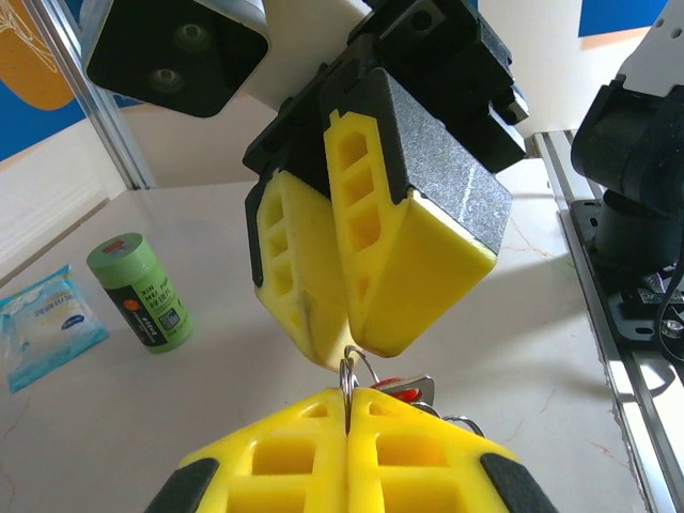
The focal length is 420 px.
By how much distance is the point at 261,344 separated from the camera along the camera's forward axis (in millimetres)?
381

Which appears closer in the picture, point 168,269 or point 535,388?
point 535,388

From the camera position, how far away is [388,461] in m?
0.07

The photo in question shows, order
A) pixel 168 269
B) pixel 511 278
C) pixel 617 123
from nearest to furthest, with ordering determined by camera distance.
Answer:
pixel 617 123 < pixel 511 278 < pixel 168 269

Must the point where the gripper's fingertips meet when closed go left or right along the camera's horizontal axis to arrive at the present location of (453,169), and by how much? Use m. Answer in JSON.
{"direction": "right", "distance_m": 0.027}

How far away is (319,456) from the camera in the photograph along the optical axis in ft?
0.22

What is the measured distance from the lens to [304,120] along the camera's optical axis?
5.66 inches

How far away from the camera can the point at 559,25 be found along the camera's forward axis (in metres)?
0.54

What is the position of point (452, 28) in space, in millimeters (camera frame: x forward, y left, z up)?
(122, -32, 67)

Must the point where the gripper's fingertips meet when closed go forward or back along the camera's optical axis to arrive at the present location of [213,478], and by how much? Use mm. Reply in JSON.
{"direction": "back", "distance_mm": 33}

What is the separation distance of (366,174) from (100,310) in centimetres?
46.6

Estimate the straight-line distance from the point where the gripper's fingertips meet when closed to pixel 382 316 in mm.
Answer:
23

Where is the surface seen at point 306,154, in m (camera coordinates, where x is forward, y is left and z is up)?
(0.146, 0.013, 0.035)

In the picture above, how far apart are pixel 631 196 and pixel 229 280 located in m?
0.38

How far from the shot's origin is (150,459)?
12.08 inches

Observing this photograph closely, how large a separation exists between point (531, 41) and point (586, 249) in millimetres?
328

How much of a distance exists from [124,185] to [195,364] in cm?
58.6

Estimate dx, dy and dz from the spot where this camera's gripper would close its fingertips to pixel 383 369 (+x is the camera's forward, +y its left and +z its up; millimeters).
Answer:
(239, -30, -55)

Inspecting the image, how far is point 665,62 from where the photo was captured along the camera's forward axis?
0.871 ft

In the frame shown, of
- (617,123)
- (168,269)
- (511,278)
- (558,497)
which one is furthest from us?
(168,269)

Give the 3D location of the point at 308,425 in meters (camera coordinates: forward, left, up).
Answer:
(0.075, 0.006, -0.030)

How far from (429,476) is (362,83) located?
9.5 centimetres

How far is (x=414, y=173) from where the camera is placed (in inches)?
3.75

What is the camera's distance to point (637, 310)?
321mm

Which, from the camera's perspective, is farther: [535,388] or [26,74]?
[26,74]

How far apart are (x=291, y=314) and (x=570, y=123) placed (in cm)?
62.9

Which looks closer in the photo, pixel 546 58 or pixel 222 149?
pixel 546 58
